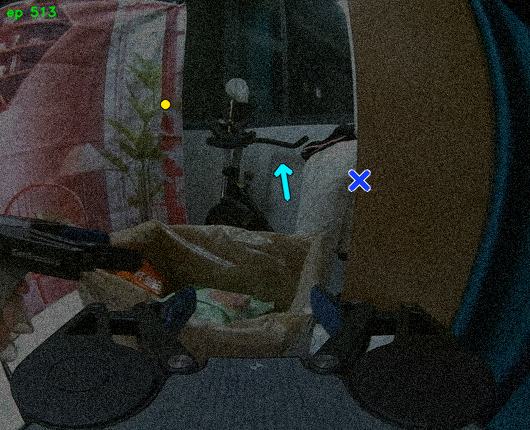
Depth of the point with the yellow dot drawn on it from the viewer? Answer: I'd estimate 1016 mm.
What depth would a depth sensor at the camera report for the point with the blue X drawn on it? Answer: The camera is 522 mm from the point with the blue X drawn on it.
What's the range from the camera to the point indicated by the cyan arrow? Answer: Maybe 1436 mm.
